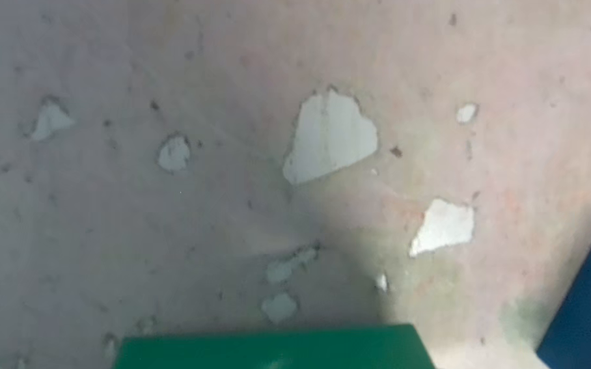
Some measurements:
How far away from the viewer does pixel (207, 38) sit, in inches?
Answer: 3.0 inches
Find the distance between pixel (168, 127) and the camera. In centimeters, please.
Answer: 8.1 centimeters
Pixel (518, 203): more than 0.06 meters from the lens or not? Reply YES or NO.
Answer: YES
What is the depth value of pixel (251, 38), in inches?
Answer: 3.1 inches
